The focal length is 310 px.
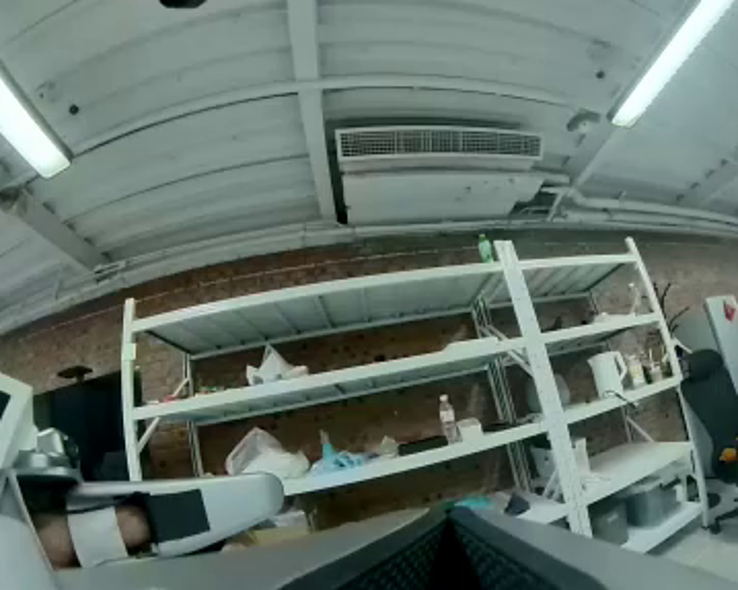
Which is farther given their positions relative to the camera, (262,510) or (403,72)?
(403,72)

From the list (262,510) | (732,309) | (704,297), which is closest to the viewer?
(262,510)

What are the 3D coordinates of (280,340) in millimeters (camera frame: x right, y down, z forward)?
(-563, 273, 1977)

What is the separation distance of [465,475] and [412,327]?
39.56 inches

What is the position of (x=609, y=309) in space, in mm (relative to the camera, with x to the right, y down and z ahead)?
(1893, 45, 1997)

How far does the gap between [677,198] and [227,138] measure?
13.156 ft

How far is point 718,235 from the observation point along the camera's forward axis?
227.1cm

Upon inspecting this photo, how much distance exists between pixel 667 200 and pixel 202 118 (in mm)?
4021

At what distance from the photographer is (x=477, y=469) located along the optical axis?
1604 millimetres

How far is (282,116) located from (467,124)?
1087mm

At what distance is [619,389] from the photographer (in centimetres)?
124.6

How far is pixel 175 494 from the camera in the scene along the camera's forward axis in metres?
0.105

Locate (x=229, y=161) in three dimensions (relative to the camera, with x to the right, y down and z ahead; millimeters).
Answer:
(-874, -829, 1902)

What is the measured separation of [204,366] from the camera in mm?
1950

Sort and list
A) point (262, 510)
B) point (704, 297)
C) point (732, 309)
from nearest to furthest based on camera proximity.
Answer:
point (262, 510) → point (732, 309) → point (704, 297)

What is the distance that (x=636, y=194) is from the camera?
2.310 meters

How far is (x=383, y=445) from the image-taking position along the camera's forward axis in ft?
4.653

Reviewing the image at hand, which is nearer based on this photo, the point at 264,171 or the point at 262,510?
the point at 262,510

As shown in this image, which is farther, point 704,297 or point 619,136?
point 704,297

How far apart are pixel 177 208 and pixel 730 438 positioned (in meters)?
3.742

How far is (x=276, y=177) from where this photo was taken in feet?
6.835

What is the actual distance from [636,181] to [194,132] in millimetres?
3381

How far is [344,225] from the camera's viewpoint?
2.216 meters
